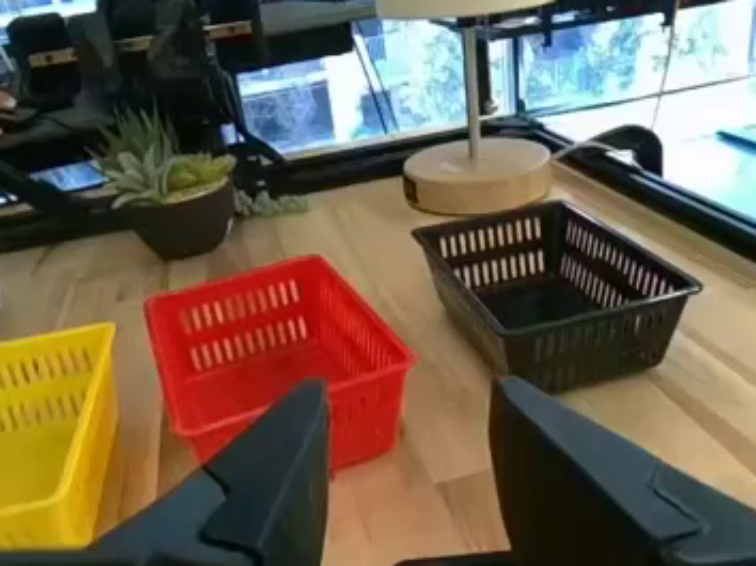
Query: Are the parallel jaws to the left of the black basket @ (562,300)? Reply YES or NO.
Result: YES
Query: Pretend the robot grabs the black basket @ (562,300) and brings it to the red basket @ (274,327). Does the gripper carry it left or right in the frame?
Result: Left
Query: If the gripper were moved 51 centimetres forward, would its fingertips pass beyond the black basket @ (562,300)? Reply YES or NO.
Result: YES
